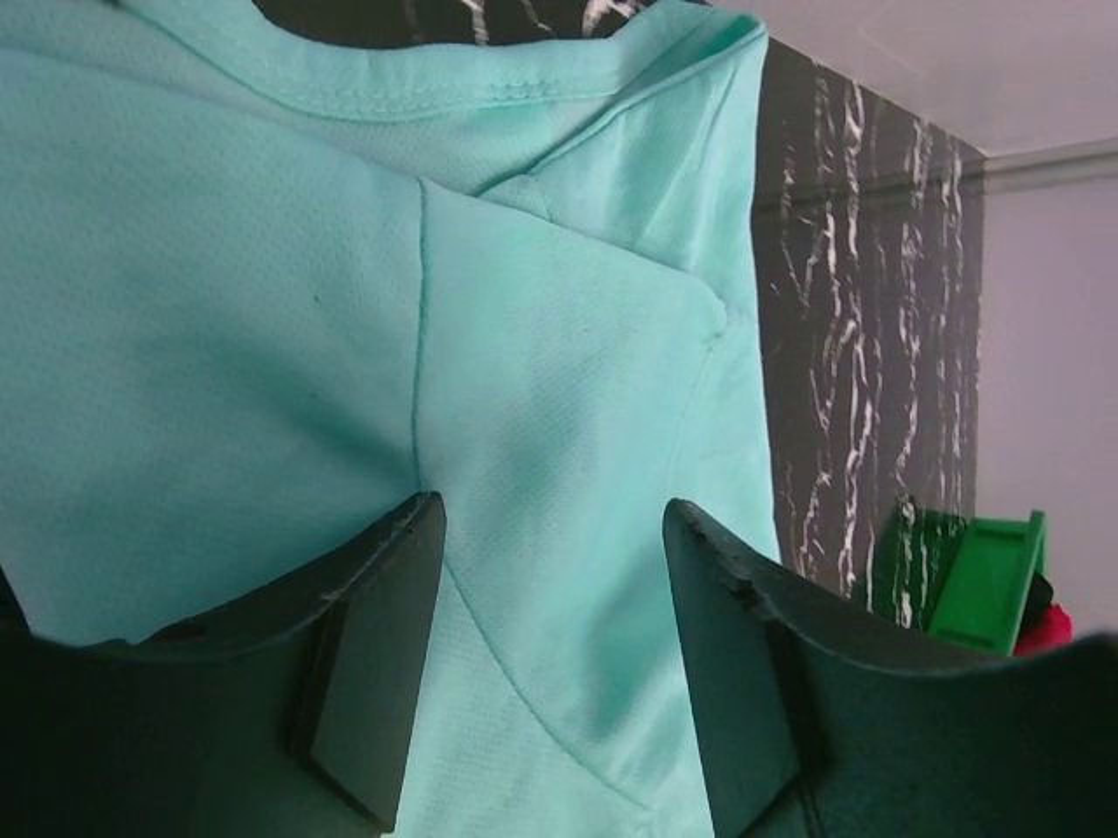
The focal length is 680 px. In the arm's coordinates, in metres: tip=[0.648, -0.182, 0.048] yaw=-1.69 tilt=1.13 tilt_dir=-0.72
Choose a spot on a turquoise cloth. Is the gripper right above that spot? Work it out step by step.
Turquoise cloth: pixel (317, 283)
Going straight down, the gripper lands at: (482, 503)
Offset right in the image ≈ -0.044 m
Offset up in the image ≈ 0.046 m
Image right, in the arm's axes = (cos(yaw), sin(yaw)) = (cos(-1.69), sin(-1.69)) = (-0.119, -0.993)
Image up, in the arm's axes = (-sin(yaw), cos(yaw)) = (0.993, -0.119)
Move = offset right × image right + offset up × image up = -0.044 × (-0.119, -0.993) + 0.046 × (0.993, -0.119) = (0.051, 0.038) m
New position = tip + move = (0.648, -0.182) + (0.051, 0.038) = (0.699, -0.144) m
Distance to move = √(0.051² + 0.038²) = 0.064 m
Lined up (within 0.02 m)? 0.064 ≥ 0.02, so no
